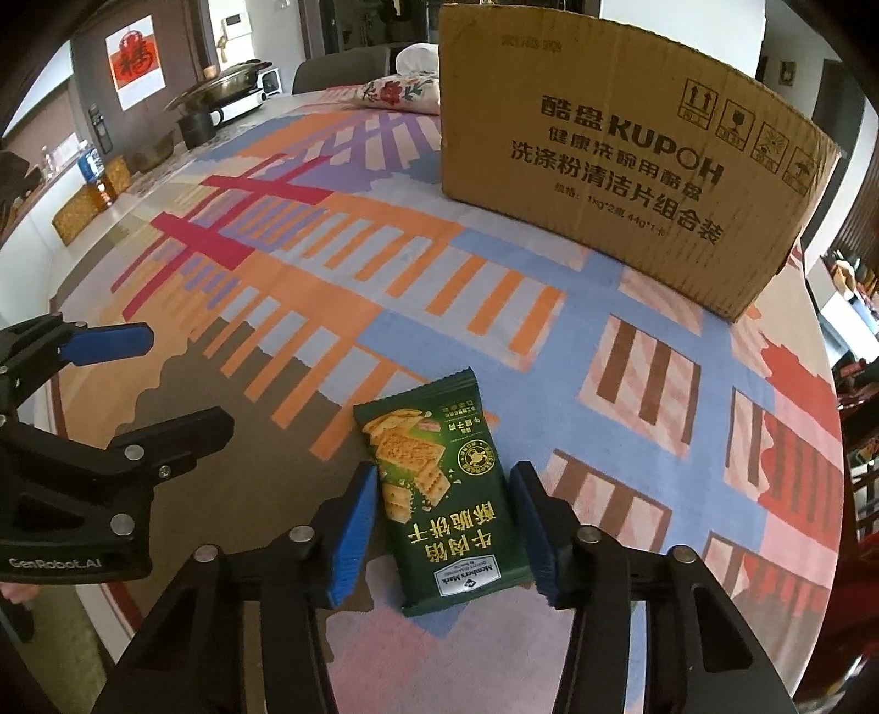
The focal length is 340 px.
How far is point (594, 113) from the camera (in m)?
0.120
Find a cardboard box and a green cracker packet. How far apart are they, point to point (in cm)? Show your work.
Cardboard box: at (605, 135), depth ≈ 12.7 cm
Green cracker packet: at (453, 536), depth ≈ 10.2 cm
Gap across the image ≈ 19.5 cm
Depth gap = 12.7 - 10.2 = 2.5 cm
Total distance = √(gap across the image² + depth gap²) = √(19.5² + 2.5²) = 19.7 cm
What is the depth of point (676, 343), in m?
0.156
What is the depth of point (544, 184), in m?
0.174
